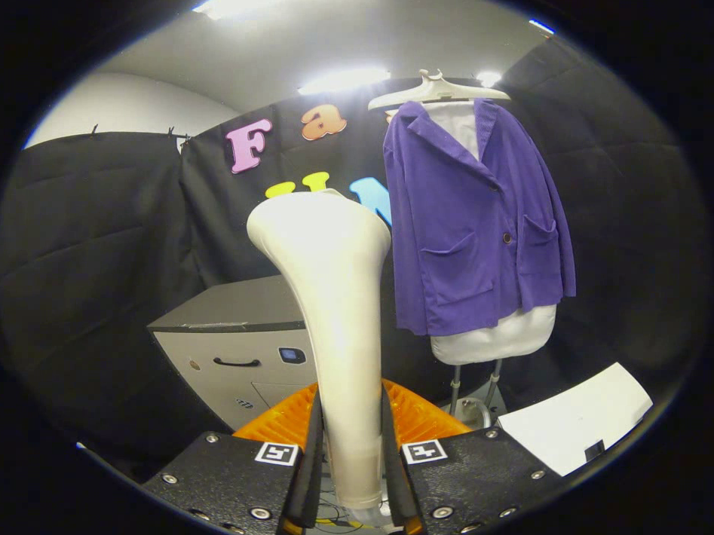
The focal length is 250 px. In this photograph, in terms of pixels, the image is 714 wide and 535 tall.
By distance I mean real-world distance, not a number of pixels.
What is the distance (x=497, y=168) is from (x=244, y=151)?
44.93 inches

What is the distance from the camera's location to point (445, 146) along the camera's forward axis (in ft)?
1.417

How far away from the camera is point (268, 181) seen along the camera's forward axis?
3.504 ft

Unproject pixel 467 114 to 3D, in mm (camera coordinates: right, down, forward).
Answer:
(261, -414, 425)

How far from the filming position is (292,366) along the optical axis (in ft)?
1.278

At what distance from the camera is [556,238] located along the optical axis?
41.1cm

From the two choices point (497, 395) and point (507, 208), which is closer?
point (507, 208)

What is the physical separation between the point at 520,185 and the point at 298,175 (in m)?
0.940

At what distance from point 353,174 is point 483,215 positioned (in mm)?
729

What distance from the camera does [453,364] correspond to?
1.730 ft

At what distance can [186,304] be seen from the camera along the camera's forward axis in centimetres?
51.7

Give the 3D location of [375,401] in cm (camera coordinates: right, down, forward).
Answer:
(1.0, 7.8, 10.9)

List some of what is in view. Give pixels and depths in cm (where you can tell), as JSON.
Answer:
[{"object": "hanger", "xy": [438, 90]}, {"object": "purple jacket", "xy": [473, 222], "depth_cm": 46.6}, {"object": "cream garment steamer", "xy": [332, 298], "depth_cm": 11.9}, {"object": "grey cabinet", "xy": [236, 350], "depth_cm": 39.9}]

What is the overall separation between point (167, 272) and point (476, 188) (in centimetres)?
123.0

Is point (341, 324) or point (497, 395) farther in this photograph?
point (497, 395)

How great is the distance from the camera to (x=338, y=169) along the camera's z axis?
1041mm

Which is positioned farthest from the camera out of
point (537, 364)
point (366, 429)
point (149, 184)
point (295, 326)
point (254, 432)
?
point (537, 364)

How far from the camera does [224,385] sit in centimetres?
46.3
